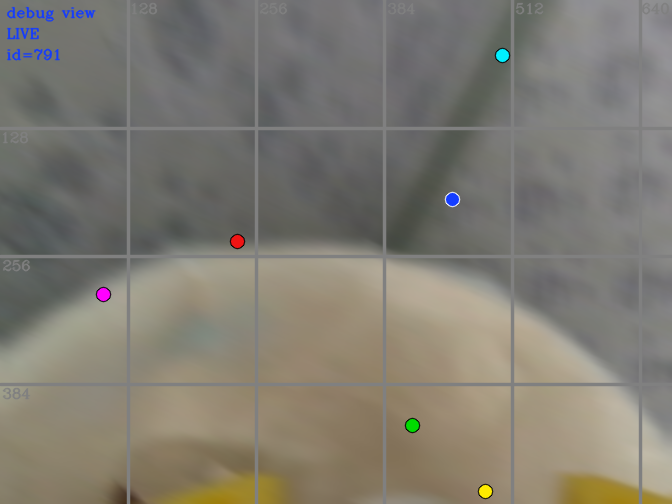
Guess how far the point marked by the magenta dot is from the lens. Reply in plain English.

The camera sees the point marked by the magenta dot at a depth of 214 mm.

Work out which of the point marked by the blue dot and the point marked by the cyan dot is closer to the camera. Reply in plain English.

Out of the point marked by the blue dot and the point marked by the cyan dot, closest to the camera is the point marked by the cyan dot.

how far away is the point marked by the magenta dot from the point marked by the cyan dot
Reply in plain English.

Going straight from the point marked by the cyan dot to the point marked by the magenta dot covers 365 mm.

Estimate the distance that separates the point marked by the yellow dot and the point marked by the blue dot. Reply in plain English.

From the point marked by the yellow dot to the point marked by the blue dot it is 341 mm.

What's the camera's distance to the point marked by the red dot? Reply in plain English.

The image puts the point marked by the red dot at a depth of 384 mm.

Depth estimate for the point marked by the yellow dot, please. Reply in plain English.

From the lens, the point marked by the yellow dot is about 295 mm away.

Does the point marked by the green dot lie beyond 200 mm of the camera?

yes

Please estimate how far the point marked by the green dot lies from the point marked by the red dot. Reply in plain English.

The distance from the point marked by the green dot to the point marked by the red dot is 148 mm.

